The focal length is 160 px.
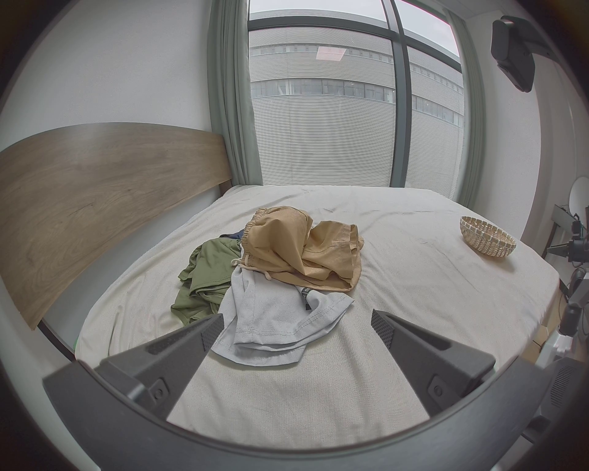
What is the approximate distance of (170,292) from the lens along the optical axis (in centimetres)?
31.6

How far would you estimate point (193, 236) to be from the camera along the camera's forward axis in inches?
21.63

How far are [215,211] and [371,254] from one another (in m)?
0.750

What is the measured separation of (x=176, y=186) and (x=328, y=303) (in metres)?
0.806

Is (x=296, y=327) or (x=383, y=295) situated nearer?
(x=296, y=327)

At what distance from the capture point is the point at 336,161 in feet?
4.549

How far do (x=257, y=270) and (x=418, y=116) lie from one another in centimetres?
189.5

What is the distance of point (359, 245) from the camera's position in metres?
0.456

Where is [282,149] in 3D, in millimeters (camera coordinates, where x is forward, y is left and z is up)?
(1338, 111, 785)

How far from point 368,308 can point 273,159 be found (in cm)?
142.8

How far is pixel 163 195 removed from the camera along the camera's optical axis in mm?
553

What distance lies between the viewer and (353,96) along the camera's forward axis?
1092 millimetres

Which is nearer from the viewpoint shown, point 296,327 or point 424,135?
point 296,327

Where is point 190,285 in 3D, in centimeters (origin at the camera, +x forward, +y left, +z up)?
(32.2, 24.5, -11.5)

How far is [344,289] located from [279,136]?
141.1 centimetres

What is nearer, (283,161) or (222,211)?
(222,211)

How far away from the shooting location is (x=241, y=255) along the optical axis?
383mm

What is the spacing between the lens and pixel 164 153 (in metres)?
0.542

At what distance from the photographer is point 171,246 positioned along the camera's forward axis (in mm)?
480

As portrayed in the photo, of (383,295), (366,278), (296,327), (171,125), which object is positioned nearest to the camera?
(296,327)

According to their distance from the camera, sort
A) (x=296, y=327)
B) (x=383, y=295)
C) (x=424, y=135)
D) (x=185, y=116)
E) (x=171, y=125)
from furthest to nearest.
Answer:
(x=424, y=135), (x=185, y=116), (x=171, y=125), (x=383, y=295), (x=296, y=327)

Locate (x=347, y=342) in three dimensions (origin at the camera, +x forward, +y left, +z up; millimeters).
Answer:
(225, -88, -178)

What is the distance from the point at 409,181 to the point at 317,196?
1.138m
